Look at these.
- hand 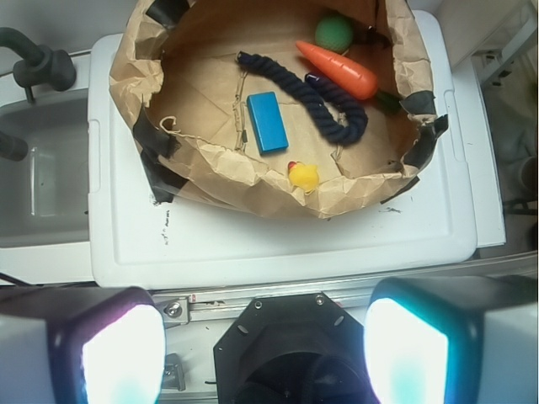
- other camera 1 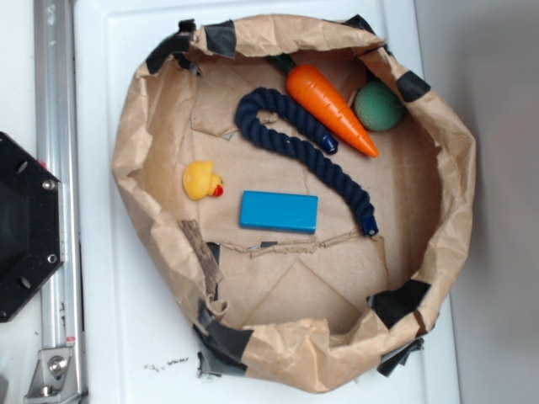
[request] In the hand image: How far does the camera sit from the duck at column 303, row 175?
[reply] 27.6 centimetres
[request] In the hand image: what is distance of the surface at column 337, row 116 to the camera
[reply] 29.6 centimetres
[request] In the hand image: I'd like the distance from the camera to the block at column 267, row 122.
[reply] 28.7 centimetres
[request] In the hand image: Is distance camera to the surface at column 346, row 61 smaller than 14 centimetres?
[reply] No
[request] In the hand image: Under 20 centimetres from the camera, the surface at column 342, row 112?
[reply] No
